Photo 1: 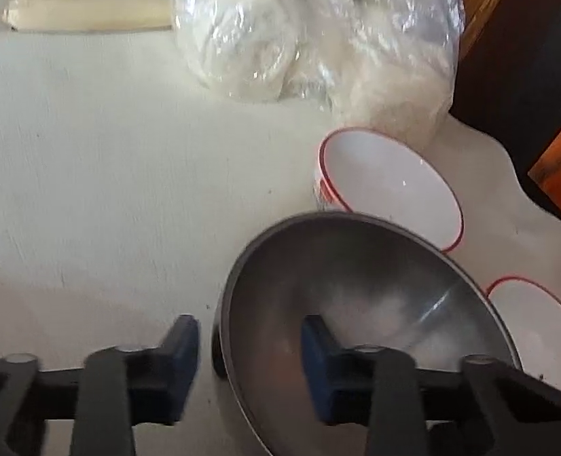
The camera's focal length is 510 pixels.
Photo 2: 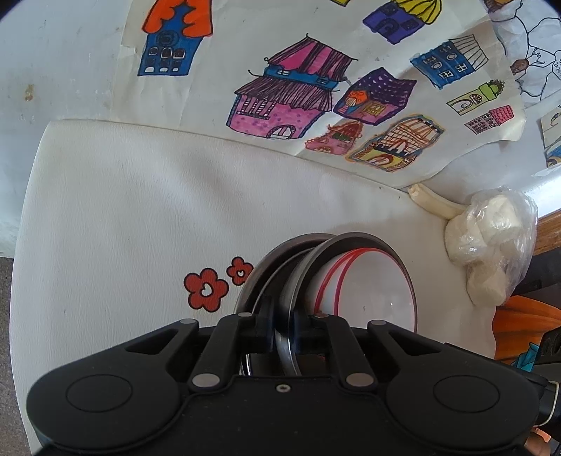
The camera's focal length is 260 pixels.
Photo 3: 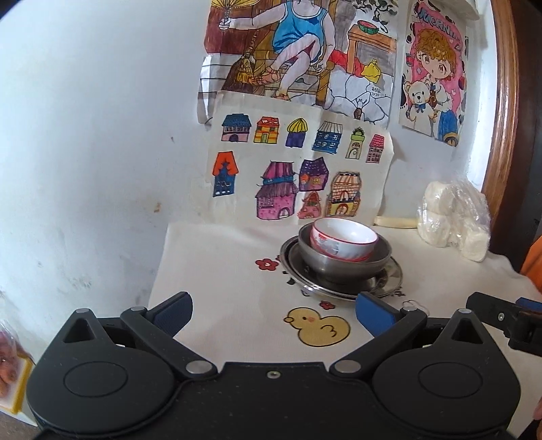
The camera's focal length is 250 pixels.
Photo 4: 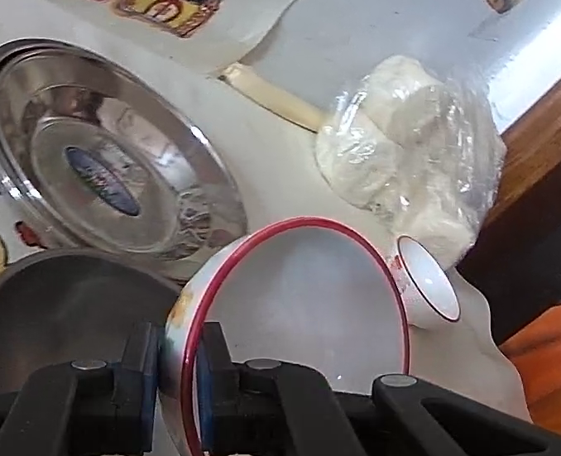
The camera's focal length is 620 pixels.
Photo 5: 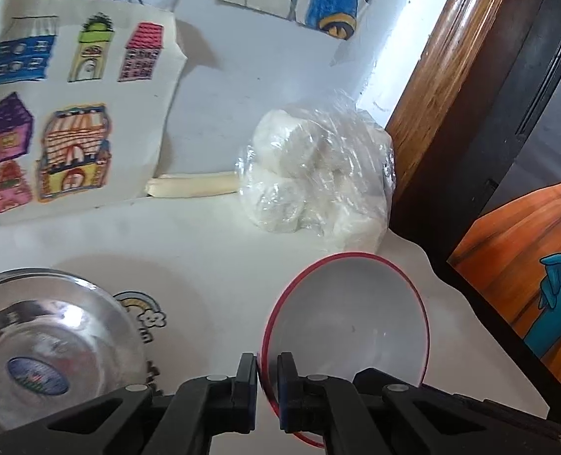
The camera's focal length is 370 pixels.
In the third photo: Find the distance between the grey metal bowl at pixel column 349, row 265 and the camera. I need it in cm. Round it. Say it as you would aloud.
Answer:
twenty-eight centimetres
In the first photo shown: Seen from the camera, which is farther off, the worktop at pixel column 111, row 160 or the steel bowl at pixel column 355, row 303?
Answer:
the worktop
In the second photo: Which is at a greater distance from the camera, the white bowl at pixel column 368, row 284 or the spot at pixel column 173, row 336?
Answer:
the white bowl at pixel column 368, row 284
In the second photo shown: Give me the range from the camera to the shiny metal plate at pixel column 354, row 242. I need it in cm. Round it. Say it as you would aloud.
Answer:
sixteen centimetres
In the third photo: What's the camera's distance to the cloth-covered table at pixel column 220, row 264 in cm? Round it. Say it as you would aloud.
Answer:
thirty-four centimetres
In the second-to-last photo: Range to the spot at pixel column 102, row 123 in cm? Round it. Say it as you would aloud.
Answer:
thirty-five centimetres
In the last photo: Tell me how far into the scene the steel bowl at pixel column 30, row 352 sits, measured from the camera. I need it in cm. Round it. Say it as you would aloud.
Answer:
twenty-one centimetres
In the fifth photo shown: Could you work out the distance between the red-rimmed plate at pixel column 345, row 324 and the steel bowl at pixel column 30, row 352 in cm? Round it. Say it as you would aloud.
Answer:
twenty-two centimetres
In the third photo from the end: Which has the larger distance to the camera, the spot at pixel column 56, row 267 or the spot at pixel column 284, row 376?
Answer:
the spot at pixel column 56, row 267
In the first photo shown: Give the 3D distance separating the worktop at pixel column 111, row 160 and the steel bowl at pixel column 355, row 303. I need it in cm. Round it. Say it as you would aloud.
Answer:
fourteen centimetres
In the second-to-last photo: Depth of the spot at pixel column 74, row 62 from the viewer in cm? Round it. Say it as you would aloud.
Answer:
thirty-four centimetres
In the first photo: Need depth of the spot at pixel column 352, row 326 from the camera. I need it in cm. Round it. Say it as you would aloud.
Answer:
twenty-one centimetres
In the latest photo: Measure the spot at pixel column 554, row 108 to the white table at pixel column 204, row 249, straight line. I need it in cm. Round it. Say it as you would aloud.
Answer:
sixty-seven centimetres
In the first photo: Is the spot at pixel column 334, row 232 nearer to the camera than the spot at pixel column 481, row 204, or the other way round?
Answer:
the spot at pixel column 334, row 232
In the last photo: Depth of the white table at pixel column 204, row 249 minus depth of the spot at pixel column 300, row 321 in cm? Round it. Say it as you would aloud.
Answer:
twenty-two centimetres
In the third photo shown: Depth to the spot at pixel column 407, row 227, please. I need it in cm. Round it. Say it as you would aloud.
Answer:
fifty-five centimetres
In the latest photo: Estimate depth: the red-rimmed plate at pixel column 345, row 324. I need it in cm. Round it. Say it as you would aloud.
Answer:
eighteen centimetres
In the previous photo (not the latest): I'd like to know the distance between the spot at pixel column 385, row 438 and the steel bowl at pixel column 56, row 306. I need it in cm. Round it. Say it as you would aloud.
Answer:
fourteen centimetres
